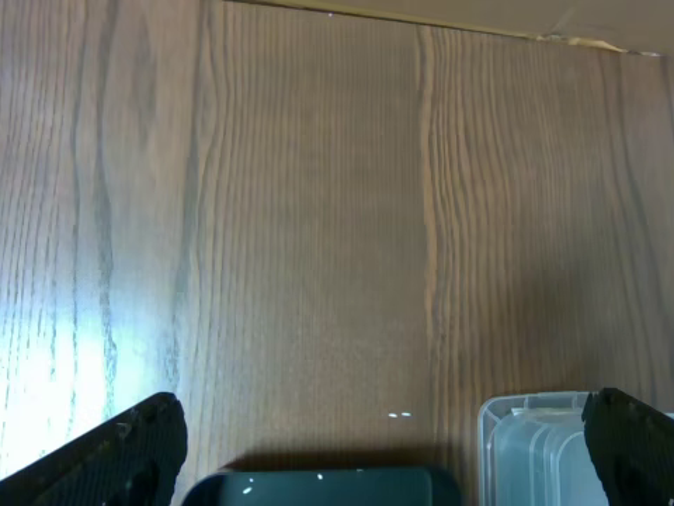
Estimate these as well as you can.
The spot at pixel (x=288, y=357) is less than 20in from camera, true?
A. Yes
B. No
A
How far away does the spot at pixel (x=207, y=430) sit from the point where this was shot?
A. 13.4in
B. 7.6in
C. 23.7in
A
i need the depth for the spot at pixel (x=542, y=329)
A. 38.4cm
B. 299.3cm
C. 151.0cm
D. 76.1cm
A
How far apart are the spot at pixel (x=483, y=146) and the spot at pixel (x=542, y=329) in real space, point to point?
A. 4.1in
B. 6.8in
B
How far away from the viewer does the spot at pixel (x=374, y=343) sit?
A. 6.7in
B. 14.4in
B
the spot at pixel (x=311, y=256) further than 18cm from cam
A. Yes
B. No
A
